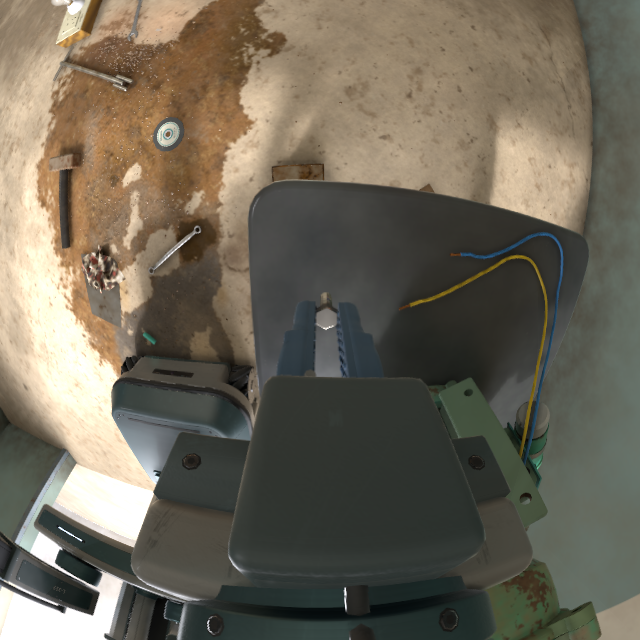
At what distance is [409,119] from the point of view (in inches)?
21.18

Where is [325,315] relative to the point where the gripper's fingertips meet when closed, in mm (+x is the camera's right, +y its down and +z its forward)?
(-1, 1, -6)

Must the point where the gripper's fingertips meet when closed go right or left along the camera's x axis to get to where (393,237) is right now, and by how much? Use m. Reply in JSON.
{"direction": "right", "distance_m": 0.062}

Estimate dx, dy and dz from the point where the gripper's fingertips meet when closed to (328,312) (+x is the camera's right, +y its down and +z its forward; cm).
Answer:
(0.1, -0.1, -0.7)

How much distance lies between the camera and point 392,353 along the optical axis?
0.292m

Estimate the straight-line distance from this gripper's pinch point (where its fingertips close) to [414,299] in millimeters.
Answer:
131

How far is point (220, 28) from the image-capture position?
401 mm

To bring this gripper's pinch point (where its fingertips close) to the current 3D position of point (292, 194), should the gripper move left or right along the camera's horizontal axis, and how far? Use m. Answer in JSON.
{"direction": "left", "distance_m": 0.027}

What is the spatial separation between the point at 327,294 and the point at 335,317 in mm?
30

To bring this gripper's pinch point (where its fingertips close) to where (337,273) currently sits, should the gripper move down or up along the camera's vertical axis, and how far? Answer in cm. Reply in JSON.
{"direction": "up", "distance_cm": 3.9}

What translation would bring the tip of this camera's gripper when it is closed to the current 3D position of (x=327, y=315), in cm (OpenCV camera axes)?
(0.1, 0.1, -0.6)

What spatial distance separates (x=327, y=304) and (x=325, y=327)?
0.014 m

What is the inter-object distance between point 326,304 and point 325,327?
1.4 centimetres

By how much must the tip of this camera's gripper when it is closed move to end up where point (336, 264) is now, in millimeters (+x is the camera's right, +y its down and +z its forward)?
(11, -47, 79)

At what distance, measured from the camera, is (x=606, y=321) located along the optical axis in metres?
0.554

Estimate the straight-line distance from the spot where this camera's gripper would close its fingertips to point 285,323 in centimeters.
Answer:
11.3

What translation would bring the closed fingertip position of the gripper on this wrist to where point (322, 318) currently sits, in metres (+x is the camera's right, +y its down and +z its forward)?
(-0.002, 0.003, -0.005)

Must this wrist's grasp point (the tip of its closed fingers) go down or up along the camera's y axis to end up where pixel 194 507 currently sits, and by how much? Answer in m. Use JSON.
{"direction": "down", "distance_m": 0.041}

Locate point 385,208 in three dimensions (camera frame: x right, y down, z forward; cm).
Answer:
(5.7, -9.7, 22.4)

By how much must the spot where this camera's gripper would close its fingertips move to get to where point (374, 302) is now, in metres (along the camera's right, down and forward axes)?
(0.049, -0.013, 0.096)
